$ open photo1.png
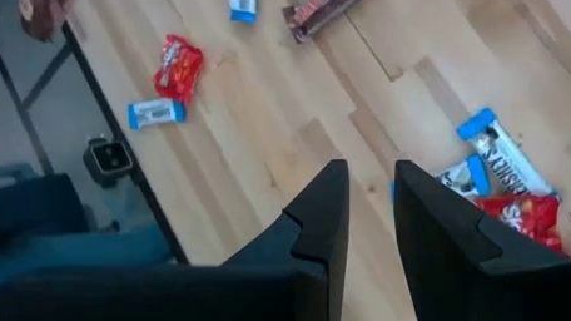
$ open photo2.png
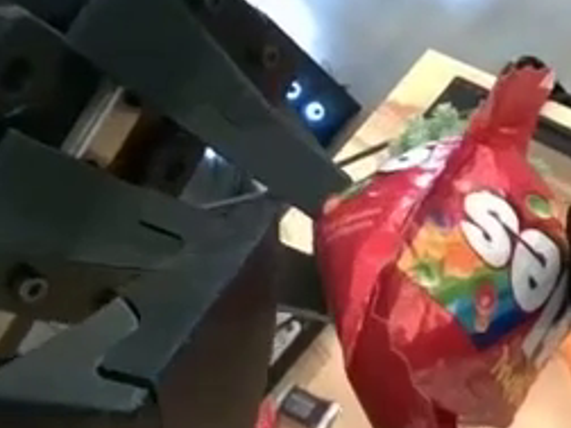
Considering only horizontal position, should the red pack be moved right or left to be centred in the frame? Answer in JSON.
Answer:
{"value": "left"}
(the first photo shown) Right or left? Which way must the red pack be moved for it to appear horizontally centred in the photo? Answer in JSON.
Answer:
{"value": "right"}
